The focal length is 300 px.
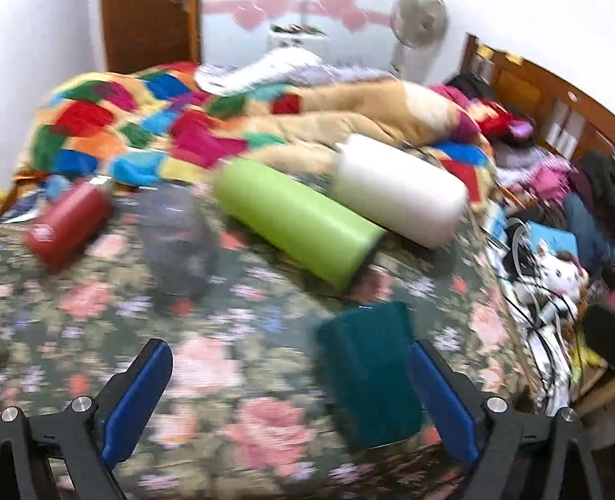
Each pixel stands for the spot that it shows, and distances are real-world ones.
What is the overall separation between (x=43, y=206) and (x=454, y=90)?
5.293 feet

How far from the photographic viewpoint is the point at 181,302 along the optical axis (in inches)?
9.57

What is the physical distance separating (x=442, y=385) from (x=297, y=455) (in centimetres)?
14.4

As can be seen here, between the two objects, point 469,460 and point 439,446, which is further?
point 439,446

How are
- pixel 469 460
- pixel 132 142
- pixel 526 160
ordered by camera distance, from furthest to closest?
pixel 526 160, pixel 132 142, pixel 469 460

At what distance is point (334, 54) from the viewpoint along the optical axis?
1814mm

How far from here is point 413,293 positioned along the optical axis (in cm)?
27.5

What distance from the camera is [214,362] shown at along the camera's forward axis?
212mm

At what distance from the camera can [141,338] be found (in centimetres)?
21.5

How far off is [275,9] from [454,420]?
221.7cm

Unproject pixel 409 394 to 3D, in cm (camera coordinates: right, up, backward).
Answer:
(6.3, -8.6, -15.5)

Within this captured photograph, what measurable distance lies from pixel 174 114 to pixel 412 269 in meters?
0.71

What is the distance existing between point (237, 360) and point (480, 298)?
252 millimetres

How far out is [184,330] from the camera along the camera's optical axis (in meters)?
0.23

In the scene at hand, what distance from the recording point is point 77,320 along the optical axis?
0.21m

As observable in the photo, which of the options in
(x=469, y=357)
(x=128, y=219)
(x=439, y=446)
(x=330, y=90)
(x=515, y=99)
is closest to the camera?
(x=439, y=446)

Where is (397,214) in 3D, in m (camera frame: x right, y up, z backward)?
(0.089, 0.035, -0.281)

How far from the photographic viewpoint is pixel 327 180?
0.38 meters

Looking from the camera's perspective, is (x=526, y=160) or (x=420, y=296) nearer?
(x=420, y=296)

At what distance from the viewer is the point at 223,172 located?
0.913 ft

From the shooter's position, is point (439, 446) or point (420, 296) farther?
point (420, 296)

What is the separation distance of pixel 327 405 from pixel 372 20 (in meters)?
2.35

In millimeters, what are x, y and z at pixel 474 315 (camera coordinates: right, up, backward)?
(172, -65, -263)
